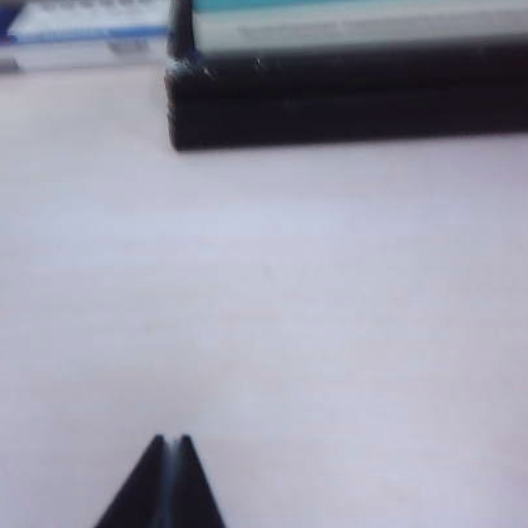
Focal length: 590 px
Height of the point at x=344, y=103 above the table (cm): 2.5
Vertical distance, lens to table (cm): 20.1
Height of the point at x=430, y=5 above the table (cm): 6.7
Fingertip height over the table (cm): 11.3
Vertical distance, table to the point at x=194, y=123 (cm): 1.9
